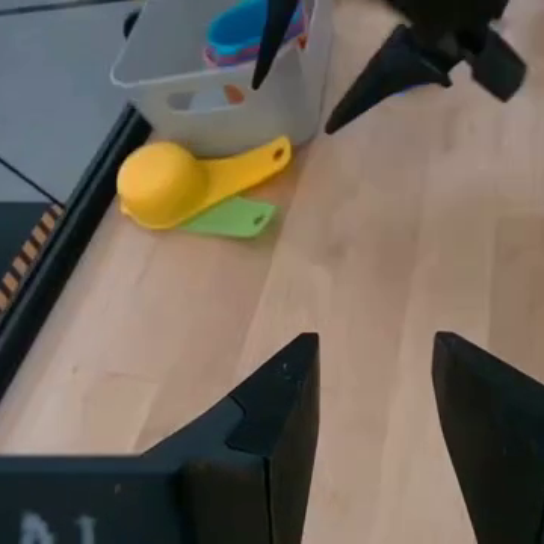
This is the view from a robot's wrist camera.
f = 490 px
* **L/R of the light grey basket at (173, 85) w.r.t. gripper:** left
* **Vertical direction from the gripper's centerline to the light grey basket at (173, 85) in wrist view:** up
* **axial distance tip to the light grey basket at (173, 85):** 27.4 centimetres
